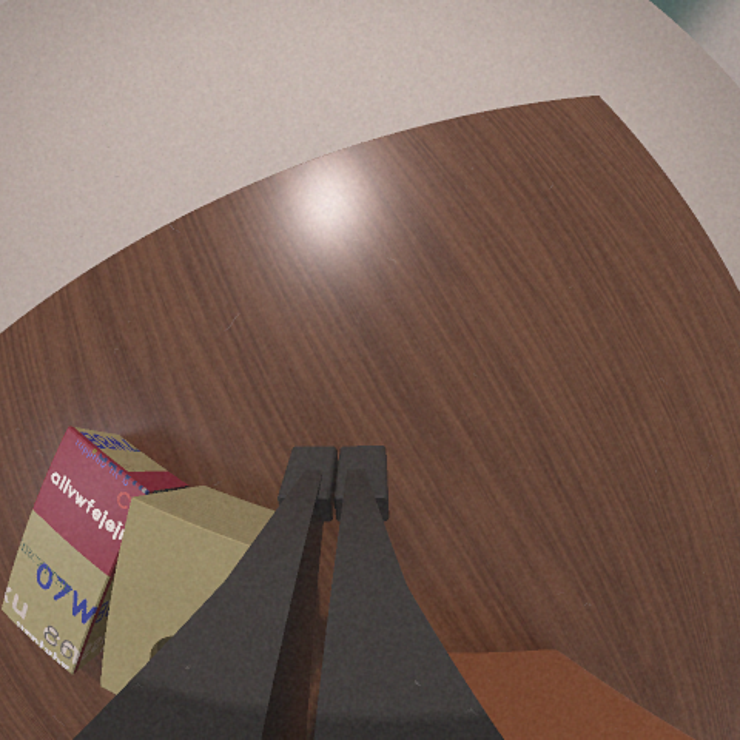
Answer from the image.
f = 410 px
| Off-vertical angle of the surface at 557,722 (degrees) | 0 deg |
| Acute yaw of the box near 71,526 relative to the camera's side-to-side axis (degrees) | 61 deg |
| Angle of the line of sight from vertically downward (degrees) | 14 deg |
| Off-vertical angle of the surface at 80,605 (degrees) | 90 deg |
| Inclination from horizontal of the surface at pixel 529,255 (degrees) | 0 deg |
